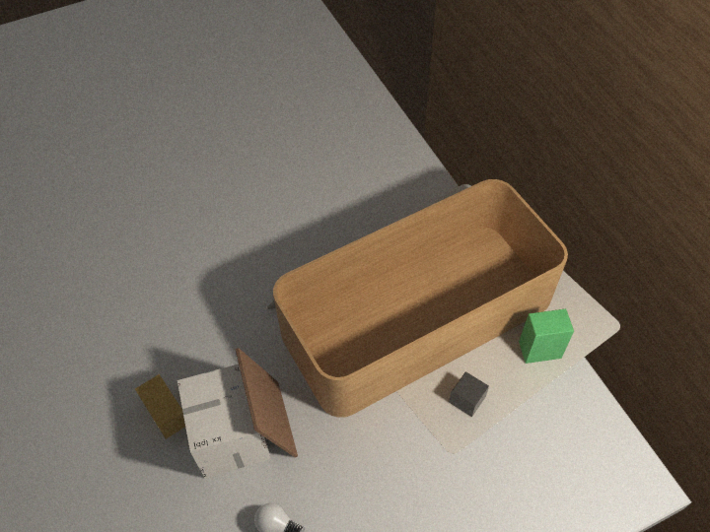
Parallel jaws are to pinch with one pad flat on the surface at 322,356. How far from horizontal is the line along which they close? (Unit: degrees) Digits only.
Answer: 90
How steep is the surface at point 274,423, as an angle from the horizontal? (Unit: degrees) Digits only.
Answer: 72
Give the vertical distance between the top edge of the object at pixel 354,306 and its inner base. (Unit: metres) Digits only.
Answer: 0.094
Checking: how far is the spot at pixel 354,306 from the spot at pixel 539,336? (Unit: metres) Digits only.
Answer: 0.233
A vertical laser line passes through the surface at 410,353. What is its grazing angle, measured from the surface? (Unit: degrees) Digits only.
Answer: 0
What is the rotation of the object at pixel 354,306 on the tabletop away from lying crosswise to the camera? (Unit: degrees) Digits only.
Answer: 30
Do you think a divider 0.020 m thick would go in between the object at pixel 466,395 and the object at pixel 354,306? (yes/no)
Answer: yes
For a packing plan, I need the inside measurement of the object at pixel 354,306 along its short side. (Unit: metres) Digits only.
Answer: 0.145
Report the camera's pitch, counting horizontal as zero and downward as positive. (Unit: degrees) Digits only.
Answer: 56
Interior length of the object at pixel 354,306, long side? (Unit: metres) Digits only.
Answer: 0.320
